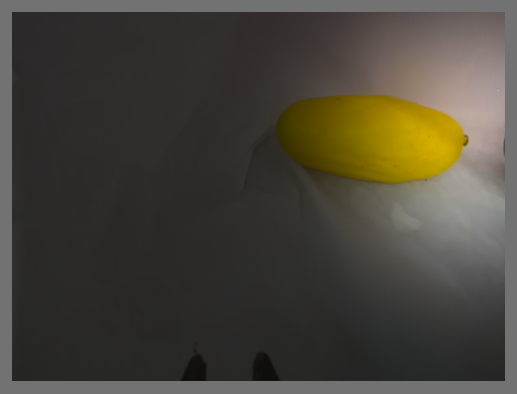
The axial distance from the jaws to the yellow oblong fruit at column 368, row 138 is 4.8 inches.
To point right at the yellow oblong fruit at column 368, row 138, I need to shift 3.5 inches to the right and 1.1 inches up.
